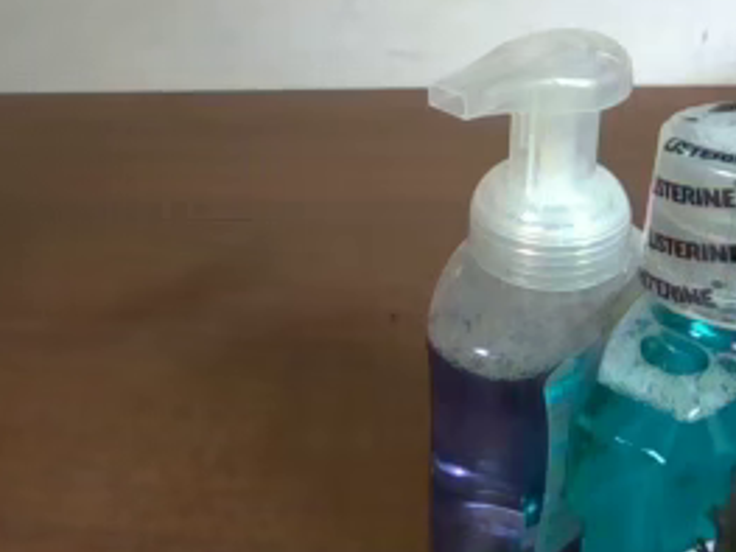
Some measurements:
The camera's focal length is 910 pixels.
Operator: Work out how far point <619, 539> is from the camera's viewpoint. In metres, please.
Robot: Estimated at 0.186 m.
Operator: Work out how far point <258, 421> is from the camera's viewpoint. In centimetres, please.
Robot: About 36.4 cm from the camera.
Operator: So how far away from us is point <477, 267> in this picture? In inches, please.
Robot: I'd estimate 9.6 in.
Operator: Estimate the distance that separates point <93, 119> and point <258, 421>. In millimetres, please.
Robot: Somewhere around 333 mm.
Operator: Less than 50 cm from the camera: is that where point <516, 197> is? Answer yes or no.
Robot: yes
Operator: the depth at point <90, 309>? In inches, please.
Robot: Depth: 16.9 in.
